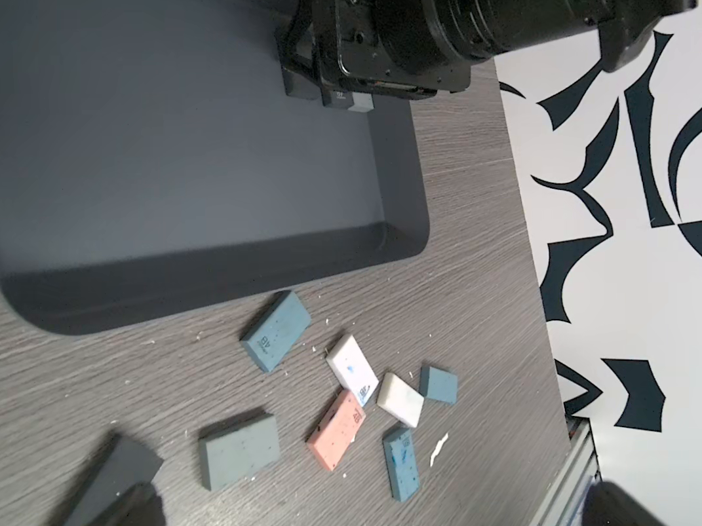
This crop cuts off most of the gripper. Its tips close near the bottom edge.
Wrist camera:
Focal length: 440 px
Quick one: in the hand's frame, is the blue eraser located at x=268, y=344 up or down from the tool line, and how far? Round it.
8 cm down.
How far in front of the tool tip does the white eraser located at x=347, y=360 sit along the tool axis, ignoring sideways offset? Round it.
About 19 cm.
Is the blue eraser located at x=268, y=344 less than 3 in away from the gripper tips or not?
No.
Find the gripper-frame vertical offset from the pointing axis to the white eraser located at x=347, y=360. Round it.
12 cm down.
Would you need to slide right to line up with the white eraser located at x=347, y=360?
No.
